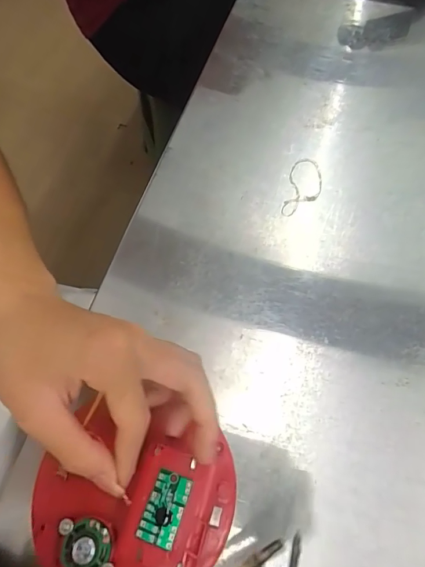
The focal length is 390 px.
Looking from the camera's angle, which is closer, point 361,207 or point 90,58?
point 361,207

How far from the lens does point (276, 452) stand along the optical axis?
0.27 metres

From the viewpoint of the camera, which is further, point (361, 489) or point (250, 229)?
point (250, 229)

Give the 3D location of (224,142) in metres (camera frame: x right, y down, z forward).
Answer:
(0.012, -0.139, 0.375)

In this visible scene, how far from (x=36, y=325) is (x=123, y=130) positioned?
1.26 m

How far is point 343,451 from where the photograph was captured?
259 millimetres

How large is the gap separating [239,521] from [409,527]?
0.10m

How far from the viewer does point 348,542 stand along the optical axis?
243 millimetres

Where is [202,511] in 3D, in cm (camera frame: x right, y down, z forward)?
(-0.5, 13.1, 23.8)

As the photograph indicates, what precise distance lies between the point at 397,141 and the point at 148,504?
35.2 centimetres

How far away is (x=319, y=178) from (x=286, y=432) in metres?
0.21

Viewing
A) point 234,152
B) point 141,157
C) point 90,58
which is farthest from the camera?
point 90,58

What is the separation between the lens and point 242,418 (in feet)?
0.90

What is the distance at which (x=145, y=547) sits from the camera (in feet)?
0.76

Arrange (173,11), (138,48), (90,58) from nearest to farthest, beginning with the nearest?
1. (173,11)
2. (138,48)
3. (90,58)

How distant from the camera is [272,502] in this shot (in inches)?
10.03

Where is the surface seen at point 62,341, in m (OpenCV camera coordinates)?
(-0.080, 0.030, 0.216)

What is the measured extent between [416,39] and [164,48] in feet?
1.34

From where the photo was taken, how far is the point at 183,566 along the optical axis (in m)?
0.23

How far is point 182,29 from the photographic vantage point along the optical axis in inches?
24.67

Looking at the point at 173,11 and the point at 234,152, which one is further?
the point at 173,11

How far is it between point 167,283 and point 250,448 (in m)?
0.14

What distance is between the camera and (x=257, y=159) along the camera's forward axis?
363 mm
